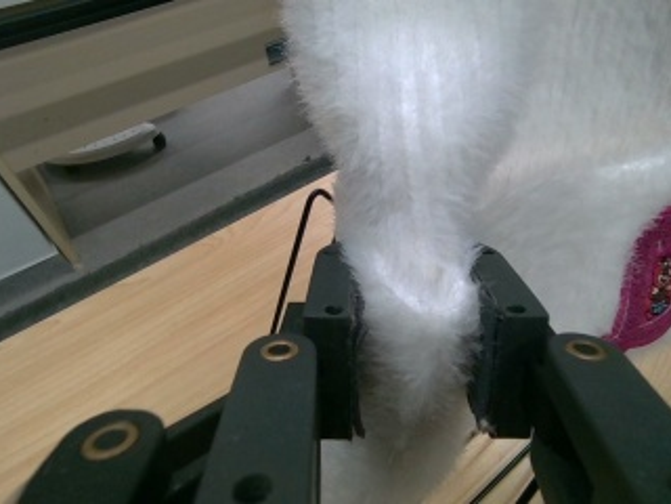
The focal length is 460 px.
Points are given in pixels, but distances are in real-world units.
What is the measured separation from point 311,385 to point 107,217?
1.681 metres

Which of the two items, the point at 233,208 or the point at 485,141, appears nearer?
the point at 485,141

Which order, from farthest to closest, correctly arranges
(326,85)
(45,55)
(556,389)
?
(45,55), (326,85), (556,389)

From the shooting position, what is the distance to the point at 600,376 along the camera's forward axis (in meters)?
0.061

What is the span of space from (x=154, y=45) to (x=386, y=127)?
137.0 centimetres

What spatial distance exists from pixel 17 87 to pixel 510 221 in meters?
1.335

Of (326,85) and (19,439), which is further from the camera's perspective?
(19,439)

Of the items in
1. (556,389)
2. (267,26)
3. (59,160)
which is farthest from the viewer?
(59,160)

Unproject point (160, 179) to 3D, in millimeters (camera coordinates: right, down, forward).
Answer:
(-629, -261, 1671)

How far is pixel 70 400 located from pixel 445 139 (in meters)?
0.395

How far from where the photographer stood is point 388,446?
10.3 centimetres

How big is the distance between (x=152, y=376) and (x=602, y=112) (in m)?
0.368

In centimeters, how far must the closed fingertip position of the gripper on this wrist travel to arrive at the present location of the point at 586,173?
6.3

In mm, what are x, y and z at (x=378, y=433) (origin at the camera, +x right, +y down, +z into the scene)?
(10, 40, 101)

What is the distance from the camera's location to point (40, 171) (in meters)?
1.830

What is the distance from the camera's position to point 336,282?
3.50 inches

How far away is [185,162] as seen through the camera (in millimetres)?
1732

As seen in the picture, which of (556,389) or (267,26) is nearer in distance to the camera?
(556,389)

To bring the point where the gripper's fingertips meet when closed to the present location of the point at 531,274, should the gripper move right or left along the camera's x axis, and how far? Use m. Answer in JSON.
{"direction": "right", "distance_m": 0.046}

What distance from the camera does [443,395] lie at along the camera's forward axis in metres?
0.093

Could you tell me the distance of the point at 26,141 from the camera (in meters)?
1.184

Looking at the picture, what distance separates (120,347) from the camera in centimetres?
40.3

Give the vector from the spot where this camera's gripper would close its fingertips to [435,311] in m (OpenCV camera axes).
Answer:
(0.004, 0.004, -0.025)

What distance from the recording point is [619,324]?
0.162 meters

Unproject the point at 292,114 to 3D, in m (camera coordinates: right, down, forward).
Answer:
(-0.175, -0.567, 1.890)

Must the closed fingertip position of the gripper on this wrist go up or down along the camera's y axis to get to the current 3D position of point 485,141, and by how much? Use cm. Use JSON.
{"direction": "up", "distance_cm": 2.9}

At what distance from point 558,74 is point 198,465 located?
104mm
